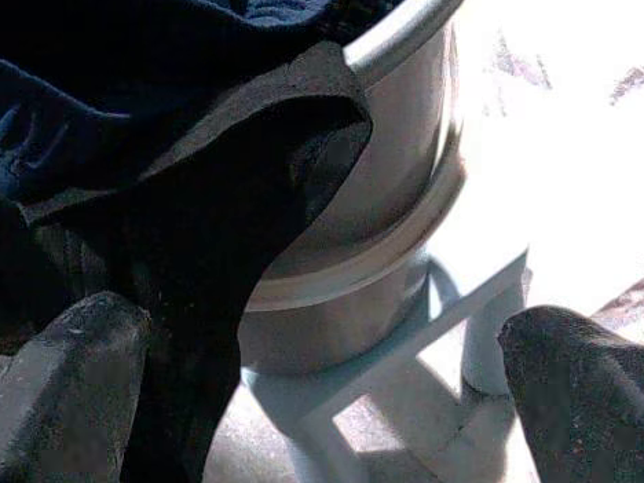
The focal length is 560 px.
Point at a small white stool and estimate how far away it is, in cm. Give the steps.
Location: (480, 245)
Edge pixels: (291, 452), (526, 254)
Span in the image = √((526 − 291)² + (452 − 254)²) = 307 px
Real span ≈ 28.7 cm
Distance from the camera = focal length × real span ÷ span in the image = 560 × 28.7 ÷ 307 = 52.4 cm
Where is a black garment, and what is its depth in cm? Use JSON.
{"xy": [258, 158], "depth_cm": 20.2}
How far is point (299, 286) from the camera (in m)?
0.305
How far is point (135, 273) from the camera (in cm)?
21.8
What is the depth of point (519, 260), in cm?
49.8
